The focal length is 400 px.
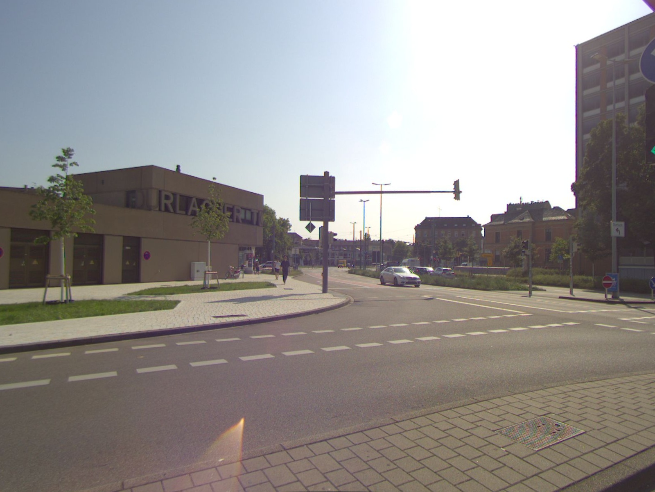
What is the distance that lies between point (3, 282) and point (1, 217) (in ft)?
9.70

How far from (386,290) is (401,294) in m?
2.38

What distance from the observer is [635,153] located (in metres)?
35.4

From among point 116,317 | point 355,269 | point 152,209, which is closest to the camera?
point 116,317

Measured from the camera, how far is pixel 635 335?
8239 millimetres

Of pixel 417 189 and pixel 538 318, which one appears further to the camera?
pixel 417 189

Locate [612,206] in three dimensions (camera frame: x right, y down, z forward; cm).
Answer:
(2968, -395, 4150)

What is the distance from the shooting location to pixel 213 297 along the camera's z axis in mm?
15924

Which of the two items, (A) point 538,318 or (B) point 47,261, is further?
(B) point 47,261

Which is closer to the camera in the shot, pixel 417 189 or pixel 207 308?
pixel 207 308

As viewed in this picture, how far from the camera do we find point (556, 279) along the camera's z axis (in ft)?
129

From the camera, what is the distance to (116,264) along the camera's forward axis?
2477 centimetres

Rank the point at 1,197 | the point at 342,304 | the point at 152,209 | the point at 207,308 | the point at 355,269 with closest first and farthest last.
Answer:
the point at 207,308, the point at 342,304, the point at 1,197, the point at 152,209, the point at 355,269

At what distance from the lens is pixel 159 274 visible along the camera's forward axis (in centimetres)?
2756

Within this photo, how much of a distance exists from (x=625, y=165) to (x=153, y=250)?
132 ft

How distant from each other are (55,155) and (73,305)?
5499mm

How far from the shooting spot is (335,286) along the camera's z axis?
24784 millimetres

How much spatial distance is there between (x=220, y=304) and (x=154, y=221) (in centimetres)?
1639

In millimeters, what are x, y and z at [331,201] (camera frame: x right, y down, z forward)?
(219, -2336, 21824)

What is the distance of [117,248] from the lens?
81.3 ft

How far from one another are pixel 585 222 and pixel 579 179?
22.9 ft

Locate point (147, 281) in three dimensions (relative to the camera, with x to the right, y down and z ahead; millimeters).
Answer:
(-11150, 2108, 25102)

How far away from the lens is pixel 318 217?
71.2 ft
